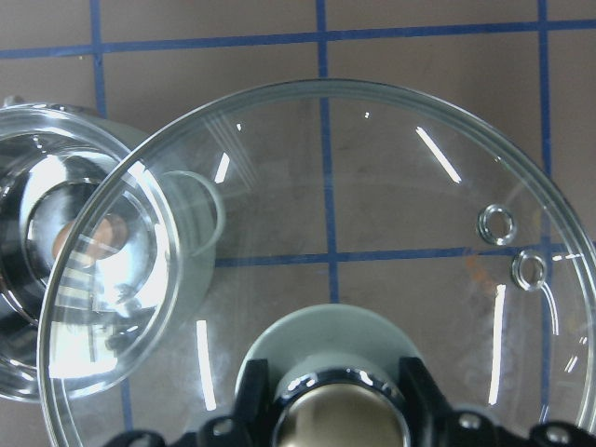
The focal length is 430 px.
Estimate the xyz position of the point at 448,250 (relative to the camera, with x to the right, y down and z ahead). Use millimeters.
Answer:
(151, 31, 450)

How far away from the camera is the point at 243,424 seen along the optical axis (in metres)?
0.111

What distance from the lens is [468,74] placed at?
1.496 feet

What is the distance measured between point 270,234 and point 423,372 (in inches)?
12.60

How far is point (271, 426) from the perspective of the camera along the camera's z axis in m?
0.128

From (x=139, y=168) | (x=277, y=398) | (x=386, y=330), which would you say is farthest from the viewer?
(x=139, y=168)

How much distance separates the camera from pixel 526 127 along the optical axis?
460 mm

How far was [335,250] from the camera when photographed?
452 mm

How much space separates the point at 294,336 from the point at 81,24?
0.459m

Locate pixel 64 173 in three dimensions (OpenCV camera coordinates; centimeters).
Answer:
(-23.6, -4.6, 42.4)

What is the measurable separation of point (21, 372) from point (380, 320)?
1.201ft

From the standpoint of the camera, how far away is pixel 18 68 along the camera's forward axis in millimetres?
462

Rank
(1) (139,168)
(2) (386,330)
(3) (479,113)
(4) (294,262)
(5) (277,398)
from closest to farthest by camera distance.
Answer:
(5) (277,398) → (2) (386,330) → (1) (139,168) → (3) (479,113) → (4) (294,262)

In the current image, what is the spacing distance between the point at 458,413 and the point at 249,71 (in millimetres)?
416

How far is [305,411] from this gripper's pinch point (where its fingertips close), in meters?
0.038

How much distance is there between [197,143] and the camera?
20.6 centimetres

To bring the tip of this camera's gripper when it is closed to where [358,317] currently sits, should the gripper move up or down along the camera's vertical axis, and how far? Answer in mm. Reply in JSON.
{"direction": "up", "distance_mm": 25}

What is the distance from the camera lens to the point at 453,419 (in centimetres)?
11.1

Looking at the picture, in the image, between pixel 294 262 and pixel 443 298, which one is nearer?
pixel 443 298

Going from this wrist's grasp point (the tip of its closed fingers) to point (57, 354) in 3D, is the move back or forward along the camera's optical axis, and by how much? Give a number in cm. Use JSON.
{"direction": "forward", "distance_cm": 3.2}

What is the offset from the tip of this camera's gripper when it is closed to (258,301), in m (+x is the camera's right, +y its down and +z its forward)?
(-0.058, 0.023, 0.285)

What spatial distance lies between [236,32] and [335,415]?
16.83 inches

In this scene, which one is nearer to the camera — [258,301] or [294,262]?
[258,301]

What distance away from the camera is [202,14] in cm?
45.4

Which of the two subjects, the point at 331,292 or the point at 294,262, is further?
the point at 294,262

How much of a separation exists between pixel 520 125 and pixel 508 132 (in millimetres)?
14

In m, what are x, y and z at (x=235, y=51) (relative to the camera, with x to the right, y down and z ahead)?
(-0.073, -0.180, 0.457)
